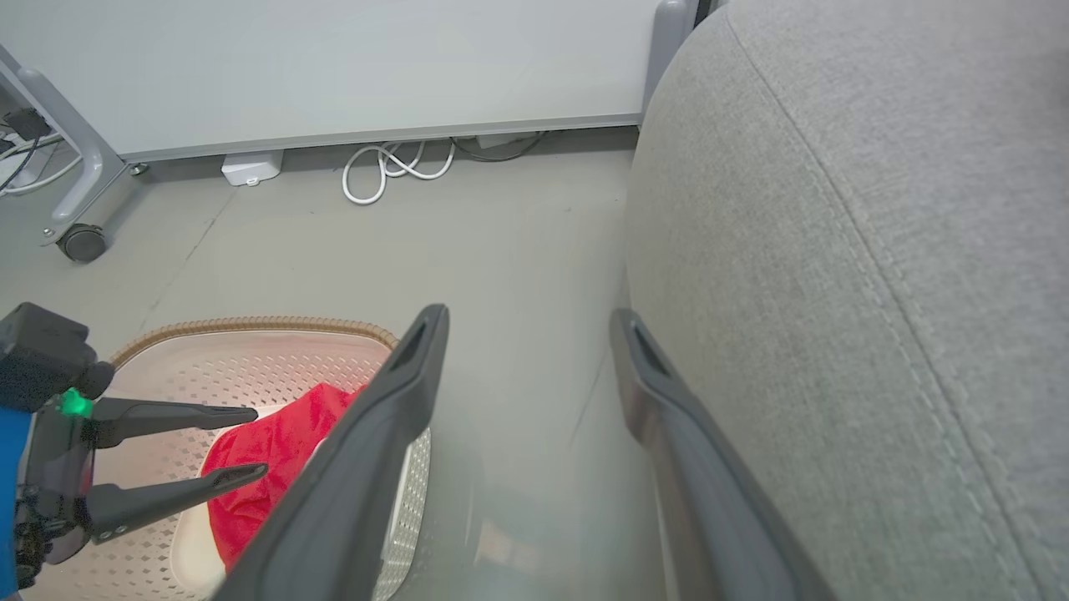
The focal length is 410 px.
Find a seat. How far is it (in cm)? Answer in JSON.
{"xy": [876, 250], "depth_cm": 13.4}
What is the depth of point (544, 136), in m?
0.77
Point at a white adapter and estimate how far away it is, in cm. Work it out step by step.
Pixel: (250, 168)
Edges: (221, 171), (280, 166)
Apparent size = √((280 - 221)² + (171 - 166)²) = 59 px
True size ≈ 10.1 cm
Distance = focal length × true size / apparent size = 410 × 10.1 / 59 = 70.2 cm
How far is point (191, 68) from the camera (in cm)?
57.7
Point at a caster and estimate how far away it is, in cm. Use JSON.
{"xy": [78, 243], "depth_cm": 62.4}
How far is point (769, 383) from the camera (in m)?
0.15
